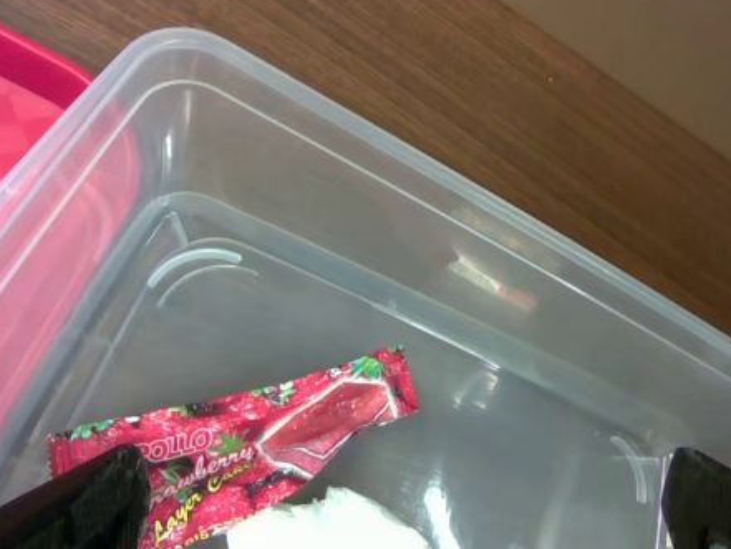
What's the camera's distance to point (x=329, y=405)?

8.4 inches.

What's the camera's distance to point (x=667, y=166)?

15.1 inches.

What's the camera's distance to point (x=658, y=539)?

10.9 inches.

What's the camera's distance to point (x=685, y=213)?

14.8 inches.

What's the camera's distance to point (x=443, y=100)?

12.4 inches.

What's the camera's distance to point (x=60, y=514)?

2.9 inches.

